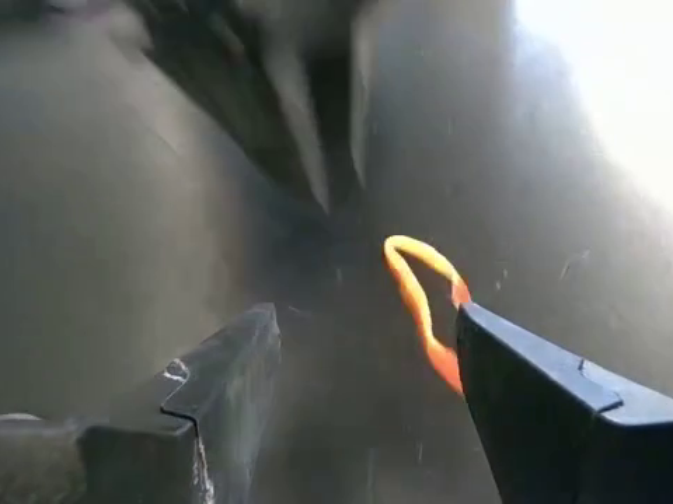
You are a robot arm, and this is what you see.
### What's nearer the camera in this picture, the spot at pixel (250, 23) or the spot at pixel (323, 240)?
The spot at pixel (250, 23), by the look of it.

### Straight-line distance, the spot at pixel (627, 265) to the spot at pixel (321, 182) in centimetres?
Looks like 15.1 cm.

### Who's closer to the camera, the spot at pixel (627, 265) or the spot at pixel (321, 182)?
That's the spot at pixel (321, 182).

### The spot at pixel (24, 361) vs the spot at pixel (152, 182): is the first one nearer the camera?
yes

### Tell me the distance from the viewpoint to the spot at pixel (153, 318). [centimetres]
The depth is 19.9 cm.

